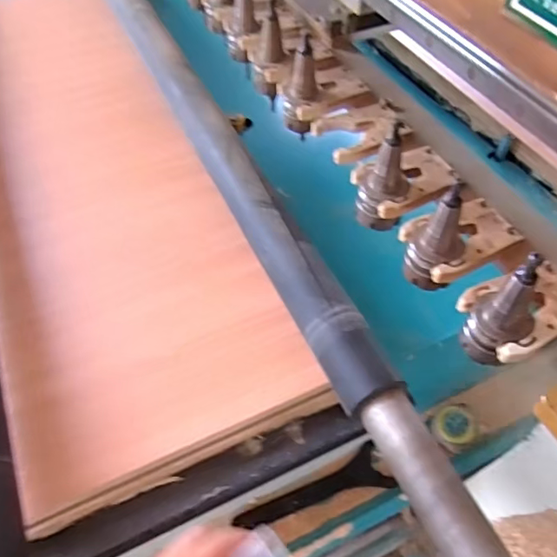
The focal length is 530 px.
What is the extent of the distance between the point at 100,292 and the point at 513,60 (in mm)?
532

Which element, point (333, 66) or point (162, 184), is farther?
point (162, 184)

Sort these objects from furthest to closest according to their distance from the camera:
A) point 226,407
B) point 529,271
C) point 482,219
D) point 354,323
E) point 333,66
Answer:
1. point 333,66
2. point 226,407
3. point 354,323
4. point 482,219
5. point 529,271

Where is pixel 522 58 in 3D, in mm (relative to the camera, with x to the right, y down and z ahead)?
(194, -175, 416)

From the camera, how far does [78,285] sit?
68.7 cm

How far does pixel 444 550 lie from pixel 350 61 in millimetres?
581

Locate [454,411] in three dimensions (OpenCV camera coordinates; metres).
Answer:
(0.251, 0.190, 0.752)

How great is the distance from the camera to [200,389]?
636 mm

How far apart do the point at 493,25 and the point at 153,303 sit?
1.601 ft

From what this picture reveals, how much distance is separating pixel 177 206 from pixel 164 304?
0.171 m

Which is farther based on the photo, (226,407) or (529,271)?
(226,407)

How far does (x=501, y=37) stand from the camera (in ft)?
1.399

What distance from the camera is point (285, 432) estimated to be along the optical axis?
24.00 inches

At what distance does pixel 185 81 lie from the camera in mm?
837

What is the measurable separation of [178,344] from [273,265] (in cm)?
16.0

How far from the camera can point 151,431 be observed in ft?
1.986

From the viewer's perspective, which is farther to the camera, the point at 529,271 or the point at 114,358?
the point at 114,358

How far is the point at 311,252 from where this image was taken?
61.1 cm

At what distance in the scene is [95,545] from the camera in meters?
0.536

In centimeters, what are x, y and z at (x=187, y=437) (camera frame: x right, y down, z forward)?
(-10.4, 18.2, 60.5)

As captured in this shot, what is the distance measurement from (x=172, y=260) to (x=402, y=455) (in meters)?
0.400

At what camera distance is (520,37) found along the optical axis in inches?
16.17

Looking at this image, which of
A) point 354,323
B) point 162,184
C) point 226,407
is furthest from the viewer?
point 162,184
